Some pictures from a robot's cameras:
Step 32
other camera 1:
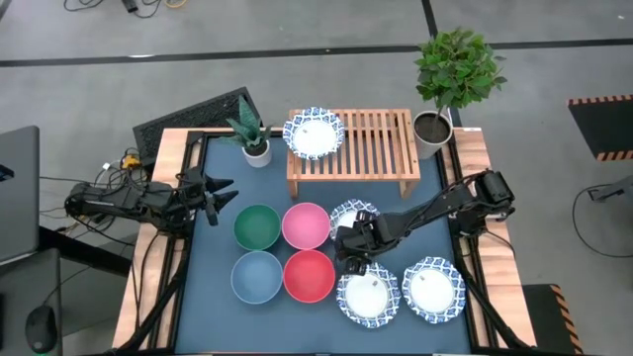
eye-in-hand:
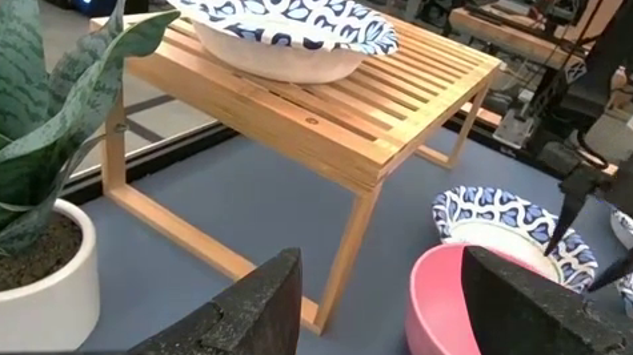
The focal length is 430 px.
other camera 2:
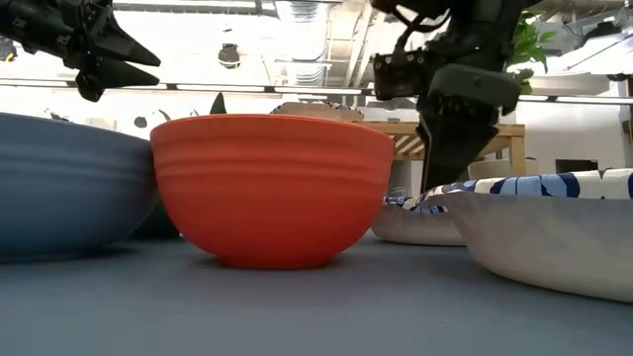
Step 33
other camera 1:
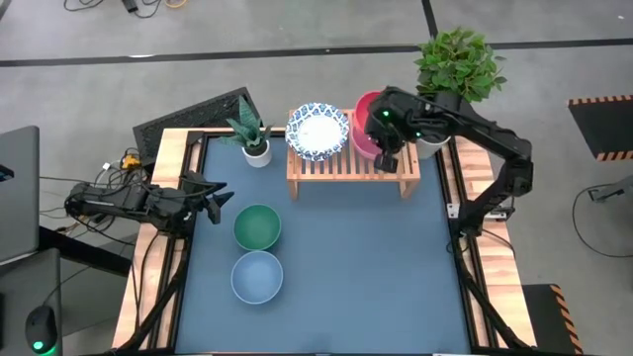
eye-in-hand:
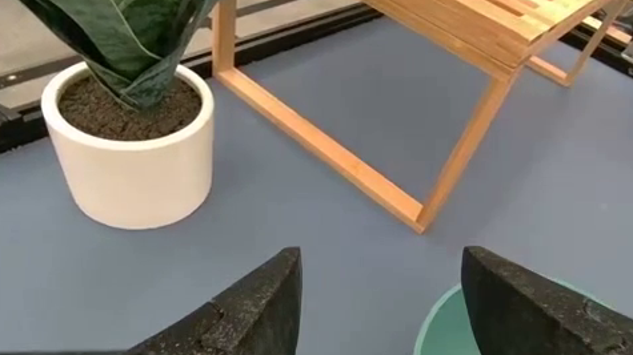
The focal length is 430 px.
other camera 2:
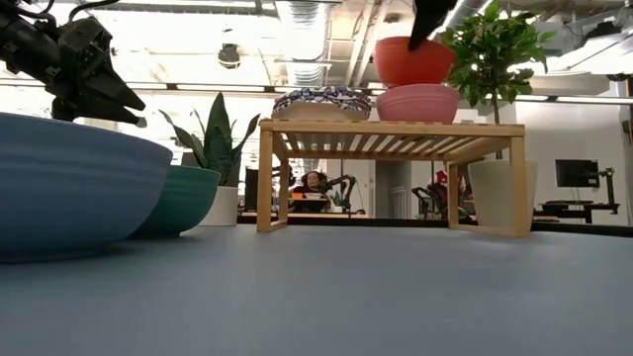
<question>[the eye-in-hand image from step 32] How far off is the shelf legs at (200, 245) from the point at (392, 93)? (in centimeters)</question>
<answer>around 21.1 centimeters</answer>
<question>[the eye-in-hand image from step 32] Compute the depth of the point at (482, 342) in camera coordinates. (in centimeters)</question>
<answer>around 9.0 centimeters</answer>
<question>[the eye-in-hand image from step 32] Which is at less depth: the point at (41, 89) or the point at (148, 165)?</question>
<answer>the point at (41, 89)</answer>
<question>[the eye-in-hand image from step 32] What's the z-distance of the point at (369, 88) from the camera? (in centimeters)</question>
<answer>around 35.1 centimeters</answer>
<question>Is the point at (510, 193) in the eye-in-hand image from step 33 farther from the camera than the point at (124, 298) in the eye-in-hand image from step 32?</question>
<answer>yes</answer>
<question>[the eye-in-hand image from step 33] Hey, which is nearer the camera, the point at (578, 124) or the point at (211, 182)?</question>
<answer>the point at (211, 182)</answer>
